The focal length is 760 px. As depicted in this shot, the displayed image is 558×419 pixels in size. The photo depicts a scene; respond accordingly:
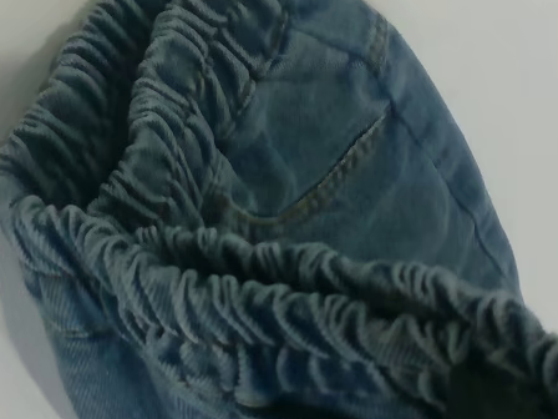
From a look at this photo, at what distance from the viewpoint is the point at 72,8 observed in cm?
21.6

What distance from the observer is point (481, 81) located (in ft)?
1.302

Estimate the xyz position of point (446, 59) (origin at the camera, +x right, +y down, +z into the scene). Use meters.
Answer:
(0.078, -0.070, 0.367)

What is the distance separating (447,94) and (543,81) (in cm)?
9.8

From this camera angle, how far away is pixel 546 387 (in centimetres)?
11.6

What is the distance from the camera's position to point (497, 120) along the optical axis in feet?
1.386

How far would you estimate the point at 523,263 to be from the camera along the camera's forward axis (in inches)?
20.09

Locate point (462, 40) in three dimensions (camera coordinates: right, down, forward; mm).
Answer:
(87, -80, 372)

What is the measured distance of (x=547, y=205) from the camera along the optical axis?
50.5cm

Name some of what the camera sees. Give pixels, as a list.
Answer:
- ruched waistband (250, 301)

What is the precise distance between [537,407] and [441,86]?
0.907 feet

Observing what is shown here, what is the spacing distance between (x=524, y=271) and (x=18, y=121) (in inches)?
15.36

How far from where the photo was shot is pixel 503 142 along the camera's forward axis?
43.5 centimetres

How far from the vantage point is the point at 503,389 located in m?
0.115

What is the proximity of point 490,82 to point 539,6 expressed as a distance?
0.167 feet
